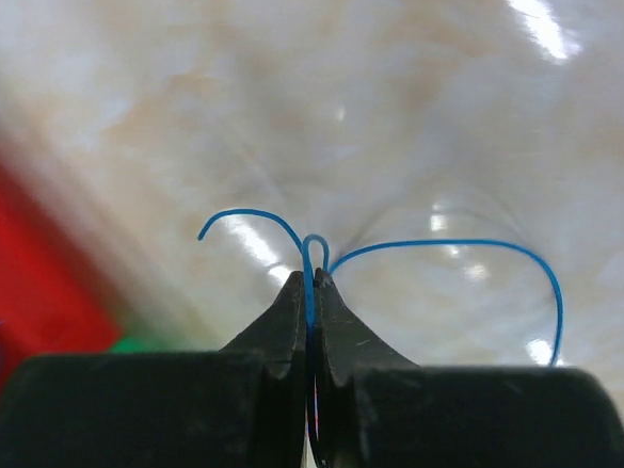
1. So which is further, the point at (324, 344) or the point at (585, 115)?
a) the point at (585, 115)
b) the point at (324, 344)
a)
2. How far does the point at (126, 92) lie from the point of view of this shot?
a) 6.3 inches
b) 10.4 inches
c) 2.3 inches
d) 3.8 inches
a)
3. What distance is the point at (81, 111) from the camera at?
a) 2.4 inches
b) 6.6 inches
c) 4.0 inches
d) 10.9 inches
b)
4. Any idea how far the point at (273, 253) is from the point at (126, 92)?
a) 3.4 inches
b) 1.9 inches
a)
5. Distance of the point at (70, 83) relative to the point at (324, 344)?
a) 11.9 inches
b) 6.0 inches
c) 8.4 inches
b)
